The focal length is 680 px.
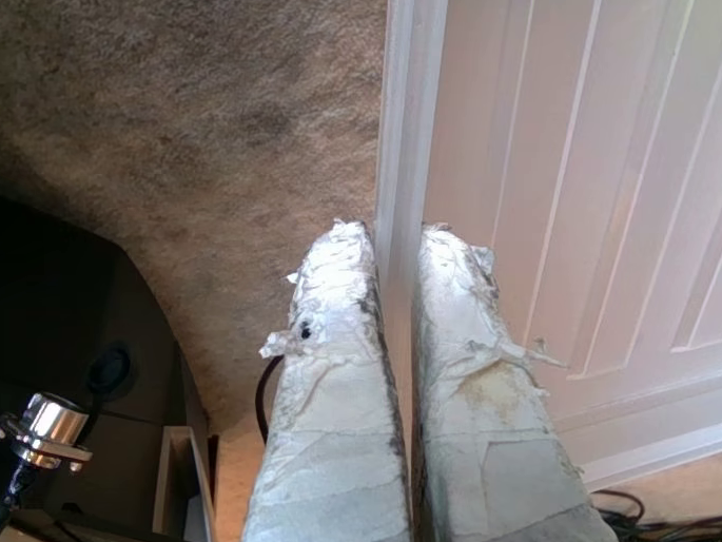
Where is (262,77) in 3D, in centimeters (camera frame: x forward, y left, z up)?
(37.3, 5.4, 10.6)

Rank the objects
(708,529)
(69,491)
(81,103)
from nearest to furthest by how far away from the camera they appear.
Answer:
(69,491) < (81,103) < (708,529)

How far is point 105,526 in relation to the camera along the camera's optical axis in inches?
13.22

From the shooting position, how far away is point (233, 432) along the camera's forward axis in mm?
756

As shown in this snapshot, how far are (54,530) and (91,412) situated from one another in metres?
0.059

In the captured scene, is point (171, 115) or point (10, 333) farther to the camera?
point (171, 115)

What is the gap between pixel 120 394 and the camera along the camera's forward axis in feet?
1.075

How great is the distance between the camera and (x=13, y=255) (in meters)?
0.396

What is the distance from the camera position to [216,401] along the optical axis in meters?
0.694

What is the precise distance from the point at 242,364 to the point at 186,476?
124 mm

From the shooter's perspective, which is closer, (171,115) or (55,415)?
(55,415)

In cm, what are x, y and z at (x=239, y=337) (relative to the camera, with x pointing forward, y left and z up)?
(59.4, 10.6, -5.9)

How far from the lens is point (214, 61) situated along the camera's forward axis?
363 mm

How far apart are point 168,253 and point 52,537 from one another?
0.230 metres

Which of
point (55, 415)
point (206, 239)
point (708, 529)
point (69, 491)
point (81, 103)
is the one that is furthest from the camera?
point (708, 529)

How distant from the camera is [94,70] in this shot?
1.187 feet

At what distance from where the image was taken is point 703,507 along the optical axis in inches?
44.65

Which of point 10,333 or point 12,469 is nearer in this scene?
point 12,469

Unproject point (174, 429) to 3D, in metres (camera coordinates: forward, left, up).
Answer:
(0.503, 0.140, -0.119)

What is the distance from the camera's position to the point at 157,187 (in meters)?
0.436

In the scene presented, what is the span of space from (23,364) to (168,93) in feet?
0.540

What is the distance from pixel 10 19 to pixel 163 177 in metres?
0.127

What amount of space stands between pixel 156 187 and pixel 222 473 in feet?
1.717
